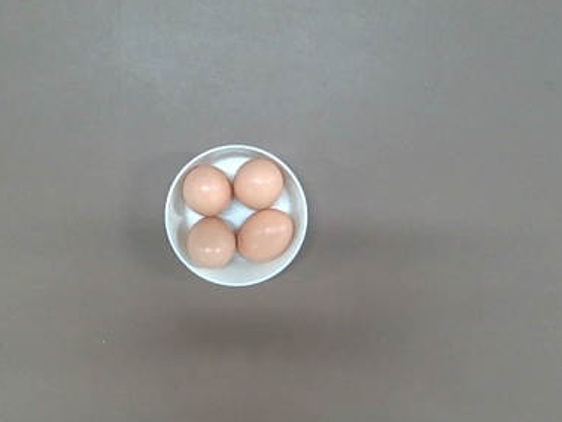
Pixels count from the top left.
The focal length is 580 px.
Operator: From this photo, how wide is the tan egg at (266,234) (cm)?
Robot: 4.6 centimetres
